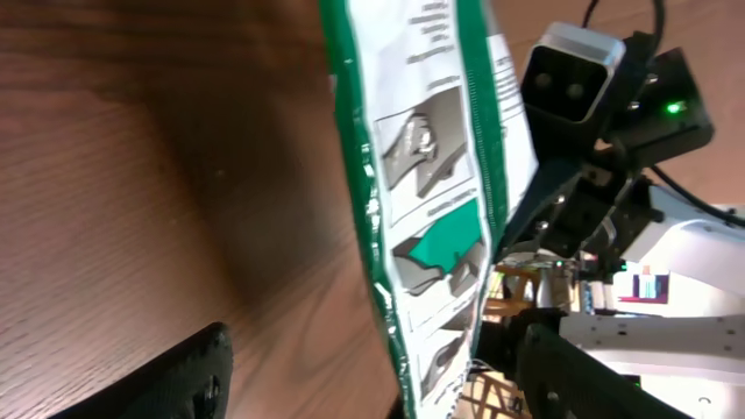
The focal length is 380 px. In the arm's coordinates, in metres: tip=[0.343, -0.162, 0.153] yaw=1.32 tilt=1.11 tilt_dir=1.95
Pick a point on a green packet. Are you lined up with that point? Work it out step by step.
Green packet: pixel (440, 163)
Going straight down, the gripper lands at: (84, 294)
Offset right in the picture ≈ 0.047 m
Offset up in the picture ≈ 0.055 m
Picture right, in the arm's axes = (cos(yaw), sin(yaw)) = (cos(1.32), sin(1.32)) = (0.248, 0.969)
Picture up, in the arm's axes = (-sin(yaw), cos(yaw)) = (-0.969, 0.248)
Move = offset right × picture right + offset up × picture up = 0.047 × (0.248, 0.969) + 0.055 × (-0.969, 0.248) = (-0.042, 0.059) m
New position = tip + move = (0.343, -0.162) + (-0.042, 0.059) = (0.301, -0.103) m
Distance to move = √((-0.042)² + 0.059²) = 0.072 m
Lined up (within 0.02 m)? 0.072 ≥ 0.02, so no
